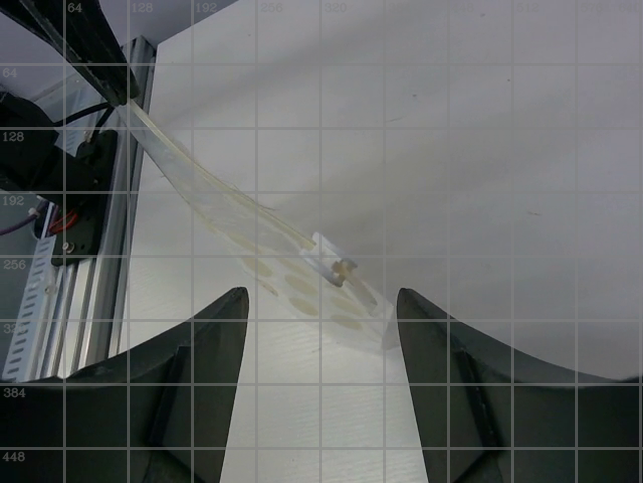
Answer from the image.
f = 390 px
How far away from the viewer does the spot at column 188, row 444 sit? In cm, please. 8.6 cm
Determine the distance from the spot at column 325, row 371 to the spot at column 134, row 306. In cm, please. 23.0 cm
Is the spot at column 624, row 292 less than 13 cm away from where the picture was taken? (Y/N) N
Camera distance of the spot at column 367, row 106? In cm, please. 39.0 cm
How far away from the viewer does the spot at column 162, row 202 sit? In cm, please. 45.6 cm
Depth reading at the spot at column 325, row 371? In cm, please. 29.6 cm
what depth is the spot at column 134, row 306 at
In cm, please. 40.7 cm
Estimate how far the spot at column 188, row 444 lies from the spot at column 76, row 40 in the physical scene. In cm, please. 12.0 cm
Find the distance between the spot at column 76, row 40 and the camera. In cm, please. 11.8 cm
